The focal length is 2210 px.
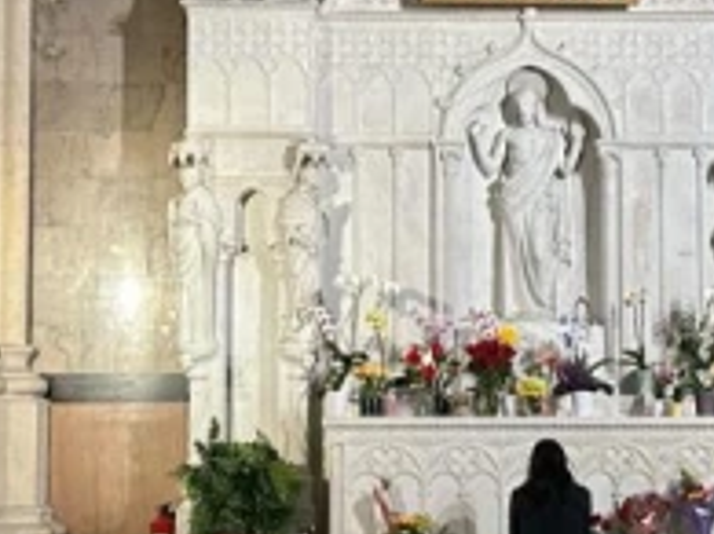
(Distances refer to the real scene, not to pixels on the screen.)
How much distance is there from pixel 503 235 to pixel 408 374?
4.67ft

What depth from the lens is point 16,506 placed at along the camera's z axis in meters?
13.1

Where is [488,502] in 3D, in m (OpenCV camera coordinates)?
(0.78, 1.39, 13.04)

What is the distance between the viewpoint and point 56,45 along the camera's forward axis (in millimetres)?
14477

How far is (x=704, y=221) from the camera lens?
1399 centimetres

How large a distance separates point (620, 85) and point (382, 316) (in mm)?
2212

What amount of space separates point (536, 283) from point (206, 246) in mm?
2078

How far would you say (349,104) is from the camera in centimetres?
1415

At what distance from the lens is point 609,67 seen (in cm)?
1409

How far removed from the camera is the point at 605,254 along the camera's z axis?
1404 cm

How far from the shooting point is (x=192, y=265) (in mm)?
13703

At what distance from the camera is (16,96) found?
45.5 feet

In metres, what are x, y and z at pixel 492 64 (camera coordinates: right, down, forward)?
(0.86, -1.30, 14.10)

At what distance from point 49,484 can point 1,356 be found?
3.73 feet

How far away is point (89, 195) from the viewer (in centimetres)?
1445

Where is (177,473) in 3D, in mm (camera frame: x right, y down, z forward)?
(-1054, 1223, 13334)

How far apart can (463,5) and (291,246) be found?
194cm

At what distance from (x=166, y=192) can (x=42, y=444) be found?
1.87 meters
